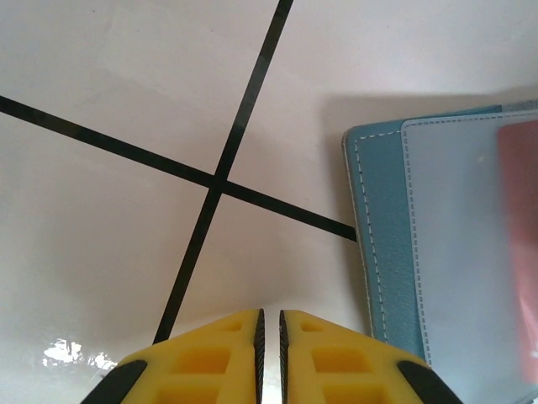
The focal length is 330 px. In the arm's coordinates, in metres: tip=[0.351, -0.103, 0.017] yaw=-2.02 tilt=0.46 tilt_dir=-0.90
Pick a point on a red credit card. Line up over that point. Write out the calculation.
Red credit card: at (525, 267)
Going straight down, the gripper lands at: (265, 312)
Gap right in the image ≈ 0.085 m
Gap up in the image ≈ 0.013 m
Image right, in the arm's axes = (cos(yaw), sin(yaw)) = (cos(-2.02), sin(-2.02)) = (-0.434, -0.901)
Image up, in the arm's axes = (-sin(yaw), cos(yaw)) = (0.901, -0.434)
Move = gap right * image right + gap up * image up = 0.085 * (-0.434, -0.901) + 0.013 * (0.901, -0.434) = (-0.025, -0.082) m
Goal = tip + move = (0.351, -0.103) + (-0.025, -0.082) = (0.326, -0.185) m
Length of the move = sqrt((-0.025)^2 + (-0.082)^2) = 0.086 m
Lined up already (within 0.02 m)? 0.086 >= 0.02, so no
